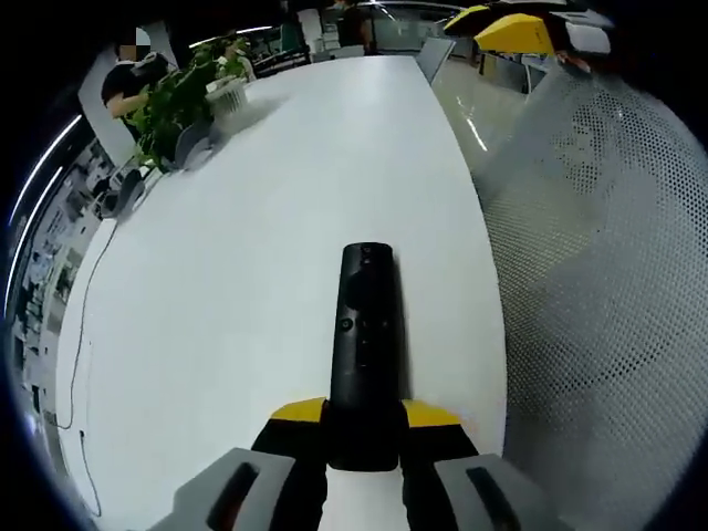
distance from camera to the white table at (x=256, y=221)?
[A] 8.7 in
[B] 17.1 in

A

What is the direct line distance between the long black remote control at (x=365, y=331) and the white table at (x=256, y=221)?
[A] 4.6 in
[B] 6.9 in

B

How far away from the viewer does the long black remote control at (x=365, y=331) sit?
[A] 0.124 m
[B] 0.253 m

A

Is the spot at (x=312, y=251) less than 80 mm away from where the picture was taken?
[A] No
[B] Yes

A

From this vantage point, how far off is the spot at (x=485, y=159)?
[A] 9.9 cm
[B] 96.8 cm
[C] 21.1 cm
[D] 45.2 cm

C

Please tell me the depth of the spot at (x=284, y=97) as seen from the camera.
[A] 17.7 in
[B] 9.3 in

A

